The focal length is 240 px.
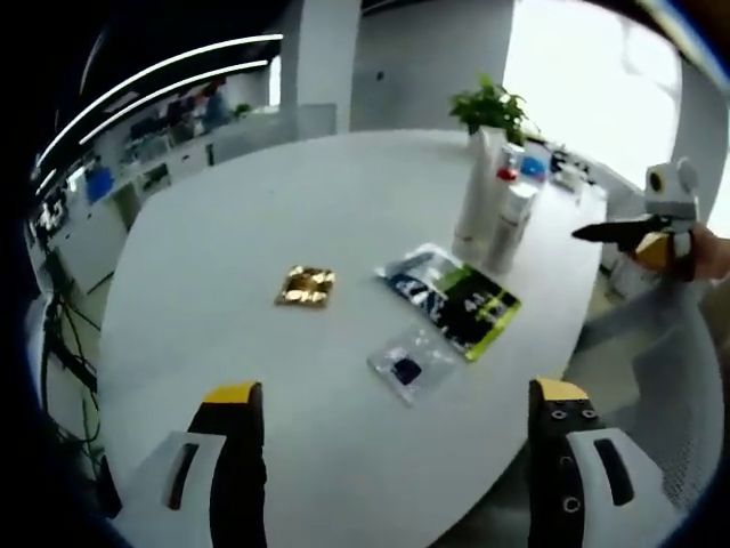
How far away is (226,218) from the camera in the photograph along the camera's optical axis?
393 mm

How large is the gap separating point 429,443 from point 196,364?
0.788 feet

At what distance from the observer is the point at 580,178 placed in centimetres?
85.4

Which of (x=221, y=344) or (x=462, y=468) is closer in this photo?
(x=462, y=468)

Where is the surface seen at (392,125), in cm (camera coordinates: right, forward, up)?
(5.8, 259.6, 195.5)

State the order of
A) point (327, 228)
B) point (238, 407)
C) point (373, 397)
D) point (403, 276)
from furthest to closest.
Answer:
point (327, 228) → point (403, 276) → point (373, 397) → point (238, 407)

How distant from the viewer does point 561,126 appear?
1355mm

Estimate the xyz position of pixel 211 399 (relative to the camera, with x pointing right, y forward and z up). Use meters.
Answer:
(-0.077, 0.075, -0.052)

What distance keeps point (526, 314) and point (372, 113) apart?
10.926ft

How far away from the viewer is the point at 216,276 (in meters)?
0.28

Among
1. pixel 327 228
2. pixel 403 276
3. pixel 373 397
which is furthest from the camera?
pixel 327 228

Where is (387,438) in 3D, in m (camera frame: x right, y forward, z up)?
(-0.001, 0.164, -0.126)

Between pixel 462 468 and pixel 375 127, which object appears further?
pixel 375 127

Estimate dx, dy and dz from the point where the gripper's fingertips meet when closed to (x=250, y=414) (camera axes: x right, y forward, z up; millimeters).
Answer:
(-51, -52, -2)

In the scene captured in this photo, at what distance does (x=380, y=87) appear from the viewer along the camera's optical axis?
2.36 m

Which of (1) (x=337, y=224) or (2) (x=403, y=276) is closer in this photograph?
(2) (x=403, y=276)

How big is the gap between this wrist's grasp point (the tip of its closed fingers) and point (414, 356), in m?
0.10

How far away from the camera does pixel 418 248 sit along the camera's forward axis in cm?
34.3

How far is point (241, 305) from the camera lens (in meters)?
0.25

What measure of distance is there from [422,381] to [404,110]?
10.011 feet

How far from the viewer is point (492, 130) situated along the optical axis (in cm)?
21.9

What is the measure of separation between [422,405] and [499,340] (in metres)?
0.11

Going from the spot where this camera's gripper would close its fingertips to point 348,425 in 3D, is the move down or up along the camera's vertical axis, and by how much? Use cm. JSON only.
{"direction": "down", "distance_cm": 6.7}

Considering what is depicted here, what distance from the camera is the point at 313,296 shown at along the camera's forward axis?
0.871 ft

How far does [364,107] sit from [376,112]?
24.0 centimetres

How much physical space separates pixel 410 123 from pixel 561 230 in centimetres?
266.2

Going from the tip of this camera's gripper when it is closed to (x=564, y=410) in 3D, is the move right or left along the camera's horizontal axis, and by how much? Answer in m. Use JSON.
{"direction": "right", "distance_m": 0.070}
